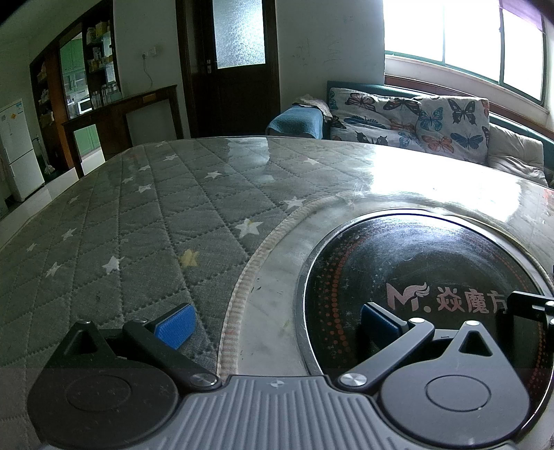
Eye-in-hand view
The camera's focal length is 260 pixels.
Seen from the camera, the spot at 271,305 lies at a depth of 17 cm.
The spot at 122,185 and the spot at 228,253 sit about 25 cm from each other.
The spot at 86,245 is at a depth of 22 cm.
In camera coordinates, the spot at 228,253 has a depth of 20 cm.
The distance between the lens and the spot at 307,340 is 14 cm.
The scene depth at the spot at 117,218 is 26 cm.
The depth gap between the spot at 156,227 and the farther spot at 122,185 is 10 cm.
